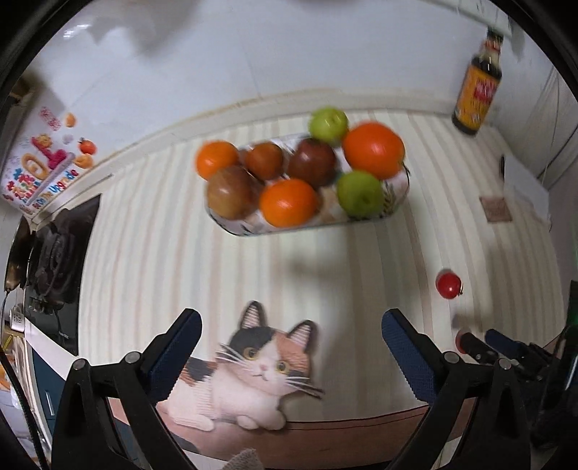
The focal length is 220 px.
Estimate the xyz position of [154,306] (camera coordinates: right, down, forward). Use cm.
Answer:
(-20.4, 9.1, 27.8)

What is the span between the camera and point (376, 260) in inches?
10.03

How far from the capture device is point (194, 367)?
239mm

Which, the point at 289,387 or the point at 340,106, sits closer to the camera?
the point at 289,387

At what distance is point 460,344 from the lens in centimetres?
18.9

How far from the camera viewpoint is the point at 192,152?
1.253 feet

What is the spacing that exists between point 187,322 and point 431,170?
0.369 m

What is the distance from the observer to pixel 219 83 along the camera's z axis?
0.974 feet

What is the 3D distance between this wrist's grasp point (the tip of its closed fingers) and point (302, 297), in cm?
12.6

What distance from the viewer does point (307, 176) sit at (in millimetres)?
256

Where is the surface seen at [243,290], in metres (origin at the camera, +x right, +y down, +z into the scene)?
(-0.059, 0.056, 0.268)

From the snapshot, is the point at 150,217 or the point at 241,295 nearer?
the point at 241,295

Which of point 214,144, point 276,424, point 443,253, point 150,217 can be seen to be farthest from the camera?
point 150,217

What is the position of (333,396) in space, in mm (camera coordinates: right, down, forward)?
(48, 171, 205)

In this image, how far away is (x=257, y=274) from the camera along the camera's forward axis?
0.272m

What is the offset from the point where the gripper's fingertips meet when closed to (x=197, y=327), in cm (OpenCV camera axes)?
(-4.6, 0.6, -3.3)

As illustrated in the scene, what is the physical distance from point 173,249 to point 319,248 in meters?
0.217

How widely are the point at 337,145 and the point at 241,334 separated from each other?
0.272 metres

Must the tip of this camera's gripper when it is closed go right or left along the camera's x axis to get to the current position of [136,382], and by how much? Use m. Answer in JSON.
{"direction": "left", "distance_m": 0.049}

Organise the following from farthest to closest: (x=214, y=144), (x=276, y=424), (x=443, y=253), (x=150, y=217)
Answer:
(x=150, y=217) → (x=214, y=144) → (x=443, y=253) → (x=276, y=424)

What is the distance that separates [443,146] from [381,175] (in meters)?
0.197

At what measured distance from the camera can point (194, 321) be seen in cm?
9.6

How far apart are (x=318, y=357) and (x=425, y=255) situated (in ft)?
0.592

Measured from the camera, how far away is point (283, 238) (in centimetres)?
28.4

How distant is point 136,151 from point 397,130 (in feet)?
1.811

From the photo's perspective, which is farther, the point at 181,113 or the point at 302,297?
the point at 181,113

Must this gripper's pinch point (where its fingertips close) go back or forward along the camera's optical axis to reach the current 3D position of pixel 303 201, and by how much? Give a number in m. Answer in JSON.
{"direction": "forward", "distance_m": 0.105}
